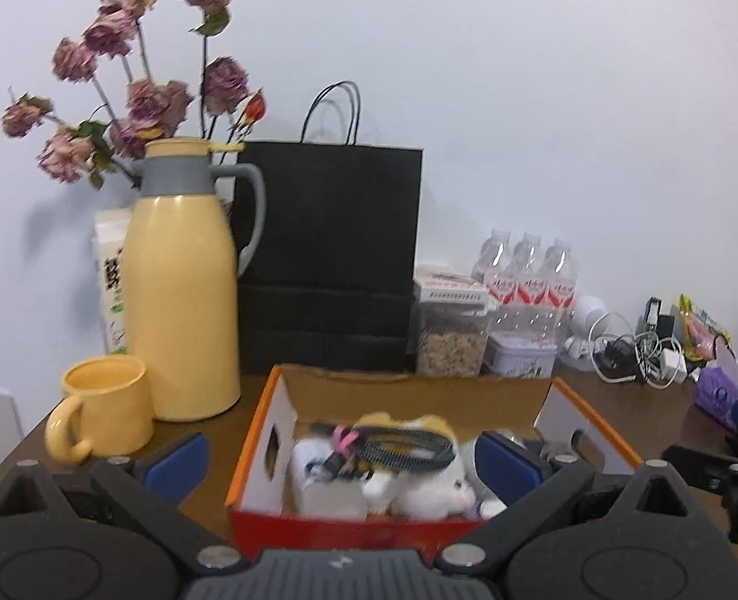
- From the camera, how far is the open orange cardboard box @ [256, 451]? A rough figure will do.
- 29 cm
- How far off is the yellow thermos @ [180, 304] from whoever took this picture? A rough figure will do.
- 41 cm
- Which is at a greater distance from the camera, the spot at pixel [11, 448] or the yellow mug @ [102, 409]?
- The spot at pixel [11, 448]
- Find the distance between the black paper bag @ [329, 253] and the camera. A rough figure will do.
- 56 cm
